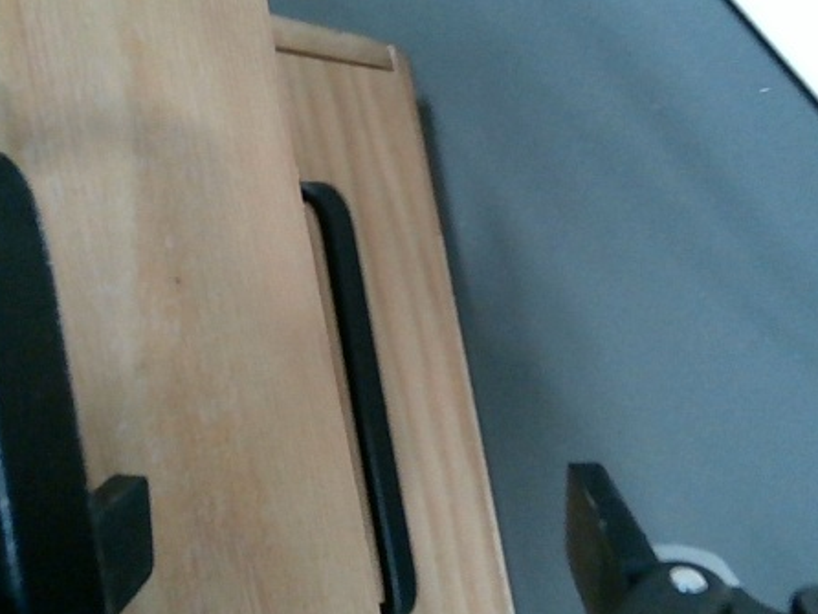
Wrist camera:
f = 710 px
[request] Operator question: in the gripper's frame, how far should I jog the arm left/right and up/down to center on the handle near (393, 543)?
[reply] 9 millimetres to the right, 71 millimetres down
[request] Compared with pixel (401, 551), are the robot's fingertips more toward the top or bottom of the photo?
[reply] top
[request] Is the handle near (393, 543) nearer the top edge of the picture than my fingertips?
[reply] nope
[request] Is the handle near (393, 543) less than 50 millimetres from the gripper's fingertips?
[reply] nope
